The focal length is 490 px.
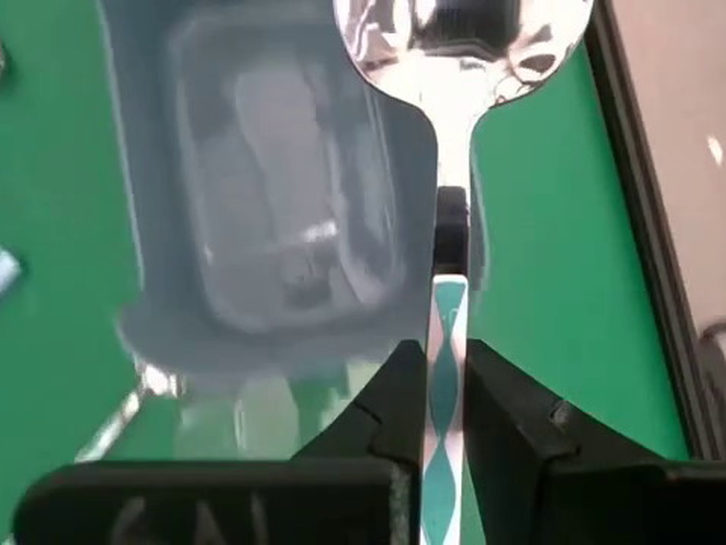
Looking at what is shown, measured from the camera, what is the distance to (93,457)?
331 mm

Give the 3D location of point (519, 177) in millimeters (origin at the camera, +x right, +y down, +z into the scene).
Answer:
(122, -73, 375)

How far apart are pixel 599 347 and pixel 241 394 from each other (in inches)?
10.58

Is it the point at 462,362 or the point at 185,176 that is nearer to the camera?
the point at 462,362

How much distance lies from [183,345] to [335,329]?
0.11 metres

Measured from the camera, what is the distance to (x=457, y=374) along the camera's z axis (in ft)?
0.31

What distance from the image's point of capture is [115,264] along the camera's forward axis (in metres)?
0.34

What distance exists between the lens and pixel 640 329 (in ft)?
1.22

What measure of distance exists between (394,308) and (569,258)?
0.475 ft

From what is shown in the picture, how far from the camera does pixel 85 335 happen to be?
0.34 metres

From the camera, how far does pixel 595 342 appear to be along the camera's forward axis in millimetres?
368

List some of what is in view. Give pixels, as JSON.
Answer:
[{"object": "teal-patterned spoon", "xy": [457, 38]}]

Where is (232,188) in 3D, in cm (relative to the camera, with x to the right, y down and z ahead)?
(-9.1, -5.9, 35.1)

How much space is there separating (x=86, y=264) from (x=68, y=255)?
0.01 m

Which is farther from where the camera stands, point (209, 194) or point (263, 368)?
point (209, 194)

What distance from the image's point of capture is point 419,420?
0.226 ft

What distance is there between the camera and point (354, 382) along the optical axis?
1.141ft

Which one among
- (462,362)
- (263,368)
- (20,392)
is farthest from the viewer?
(20,392)
